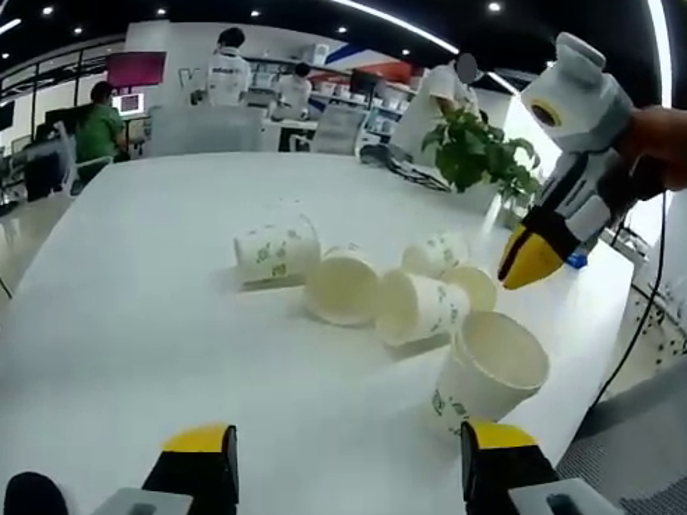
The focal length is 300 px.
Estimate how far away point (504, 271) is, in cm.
22.3
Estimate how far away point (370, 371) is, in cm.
25.7
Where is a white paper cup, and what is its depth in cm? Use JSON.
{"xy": [274, 251], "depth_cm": 30.5}
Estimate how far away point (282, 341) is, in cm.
26.8
